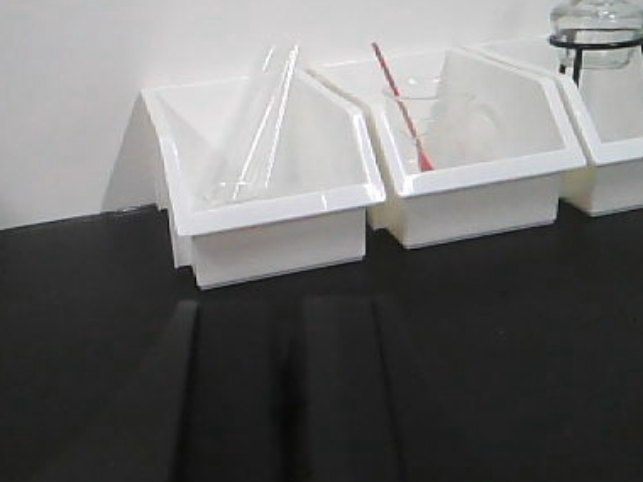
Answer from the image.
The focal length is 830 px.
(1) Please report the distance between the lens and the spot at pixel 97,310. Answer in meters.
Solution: 0.595 m
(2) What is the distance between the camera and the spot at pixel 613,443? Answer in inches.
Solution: 17.2 in
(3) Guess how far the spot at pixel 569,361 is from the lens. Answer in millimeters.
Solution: 502 mm
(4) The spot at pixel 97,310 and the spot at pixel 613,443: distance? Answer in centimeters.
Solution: 34.6 cm
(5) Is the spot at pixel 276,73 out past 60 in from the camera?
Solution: no
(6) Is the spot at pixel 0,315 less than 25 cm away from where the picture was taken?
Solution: no
